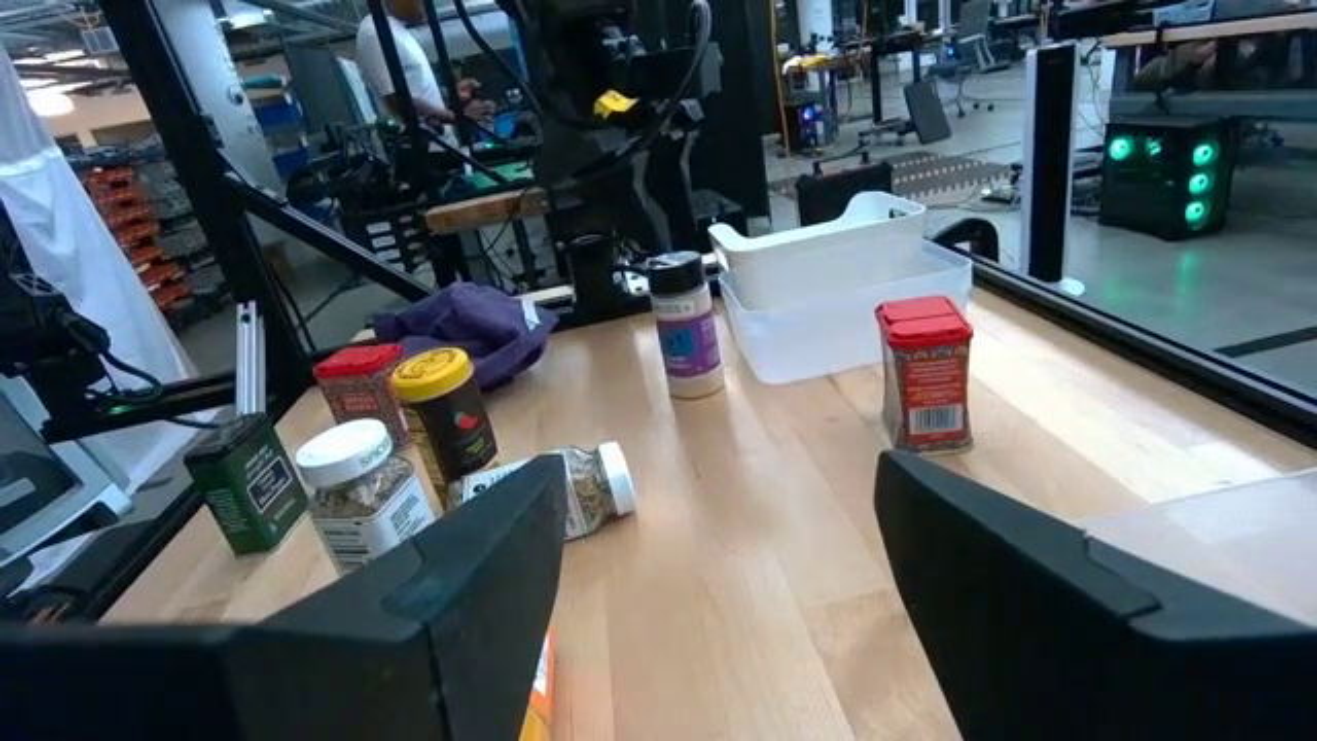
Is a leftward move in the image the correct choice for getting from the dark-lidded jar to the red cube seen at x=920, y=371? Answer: no
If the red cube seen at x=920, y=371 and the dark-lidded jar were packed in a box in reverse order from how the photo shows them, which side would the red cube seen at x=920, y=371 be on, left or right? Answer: left
